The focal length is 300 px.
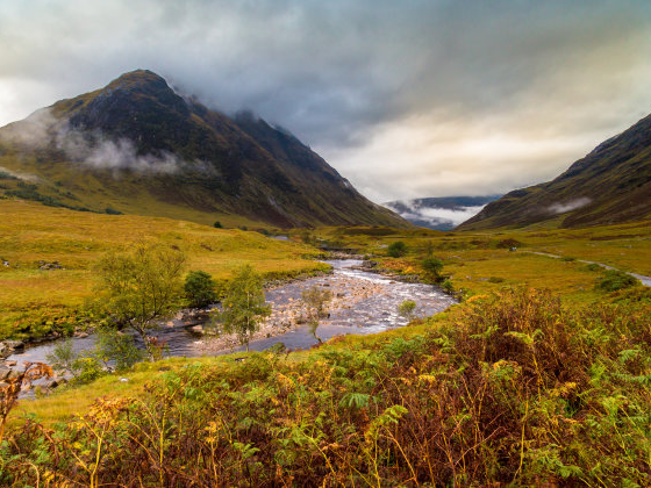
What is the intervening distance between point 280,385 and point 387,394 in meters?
2.47

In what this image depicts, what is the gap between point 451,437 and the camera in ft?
14.0

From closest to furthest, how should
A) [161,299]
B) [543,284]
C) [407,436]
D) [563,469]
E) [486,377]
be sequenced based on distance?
[563,469] → [407,436] → [486,377] → [161,299] → [543,284]

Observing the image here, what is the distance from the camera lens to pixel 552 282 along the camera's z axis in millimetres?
52001

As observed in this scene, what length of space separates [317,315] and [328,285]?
24.3 metres

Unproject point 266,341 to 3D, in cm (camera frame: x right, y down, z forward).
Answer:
(-731, 1208, 3662)

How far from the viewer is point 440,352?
25.0 ft

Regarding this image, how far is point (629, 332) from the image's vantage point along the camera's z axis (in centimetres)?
874

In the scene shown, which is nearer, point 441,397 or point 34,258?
point 441,397

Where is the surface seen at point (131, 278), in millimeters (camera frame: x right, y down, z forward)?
(-20250, 3655, 30542)

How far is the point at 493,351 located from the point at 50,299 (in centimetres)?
5421

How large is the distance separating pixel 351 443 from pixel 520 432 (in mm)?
2572

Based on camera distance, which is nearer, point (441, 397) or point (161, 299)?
point (441, 397)

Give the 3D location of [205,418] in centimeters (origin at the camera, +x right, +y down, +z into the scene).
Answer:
(-225, 327, 548)

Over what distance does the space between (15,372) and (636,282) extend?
5985 cm

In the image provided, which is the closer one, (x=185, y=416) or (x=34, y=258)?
(x=185, y=416)

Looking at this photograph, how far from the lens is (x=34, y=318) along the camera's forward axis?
34.7 meters

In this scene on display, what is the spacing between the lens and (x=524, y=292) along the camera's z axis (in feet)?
37.4

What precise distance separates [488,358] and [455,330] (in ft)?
8.46

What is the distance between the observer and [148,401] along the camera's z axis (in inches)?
255

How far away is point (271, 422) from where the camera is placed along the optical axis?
16.2 ft

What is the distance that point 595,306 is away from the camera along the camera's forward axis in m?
13.2

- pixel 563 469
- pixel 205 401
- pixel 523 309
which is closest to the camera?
pixel 563 469
